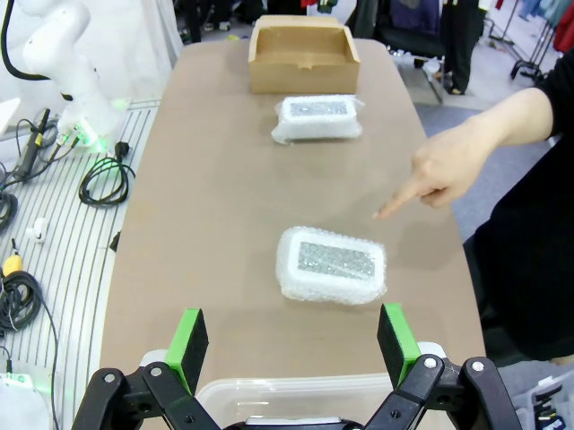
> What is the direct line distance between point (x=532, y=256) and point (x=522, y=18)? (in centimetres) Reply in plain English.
The estimated distance from point (x=522, y=18) to point (x=532, y=256) is 472 centimeters.
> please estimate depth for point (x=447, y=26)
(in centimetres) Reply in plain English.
Point (x=447, y=26) sits 184 centimeters from the camera.
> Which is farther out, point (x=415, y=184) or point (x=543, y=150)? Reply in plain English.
Comparing how far point (x=415, y=184) and point (x=543, y=150) are from the camera, the farther is point (x=543, y=150).
